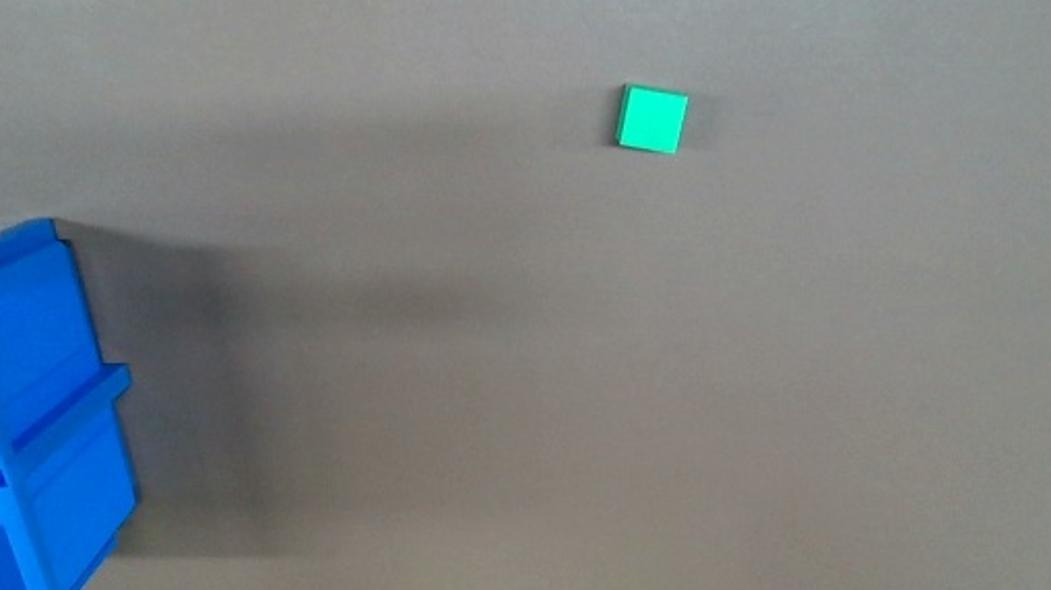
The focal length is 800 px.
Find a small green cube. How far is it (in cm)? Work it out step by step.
Position in the image: (653, 114)
Edge pixels: (622, 114), (681, 125)
Apparent size = sqrt((681 - 622)^2 + (125 - 114)^2) = 60 px
Actual size: about 3.7 cm
Distance = focal length * actual size / apparent size = 800 * 3.7 / 60 = 49.3 cm
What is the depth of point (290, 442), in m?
0.63
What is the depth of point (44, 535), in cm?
51.5
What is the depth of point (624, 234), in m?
0.55
